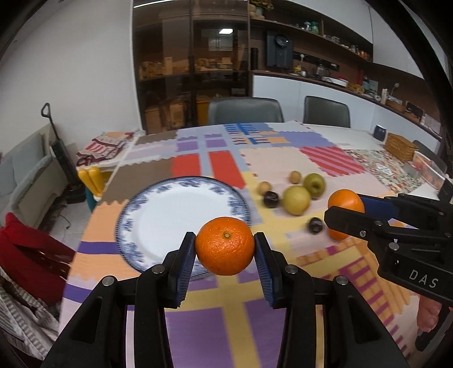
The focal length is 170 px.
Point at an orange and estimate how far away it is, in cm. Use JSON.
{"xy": [224, 242], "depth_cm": 10.0}
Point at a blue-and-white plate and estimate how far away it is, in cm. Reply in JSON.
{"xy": [153, 224], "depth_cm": 26.3}
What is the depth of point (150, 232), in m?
0.250
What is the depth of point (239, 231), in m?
0.106
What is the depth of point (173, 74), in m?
1.015
